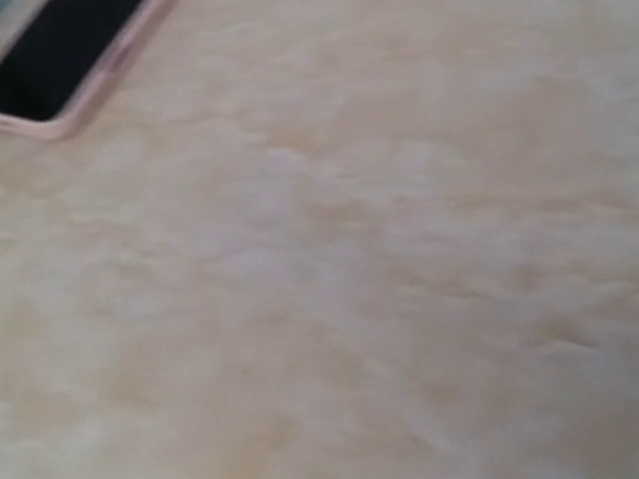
### Which of the spot at pixel column 199, row 67 and the spot at pixel column 485, row 249 is the camera farther from?
spot at pixel column 199, row 67

### Which of the spot at pixel column 183, row 352 and the spot at pixel column 144, row 91 is the camera farther from?
spot at pixel column 144, row 91

### From this vantage point, how far off is the spot at pixel column 406, row 285, in millimetres?
293

### distance camera the spot at pixel column 227, row 269
In millimetres, please.
311

### Estimate depth: the spot at pixel column 17, row 309. In millimetres, please.
318

### Now find how far the spot at pixel column 406, row 285 is from the spot at pixel column 199, row 67. In millimetres, please.
162

### What is the true 3D distance from the spot at pixel column 485, row 249 to the spot at pixel column 183, row 352, in millimetres?
123

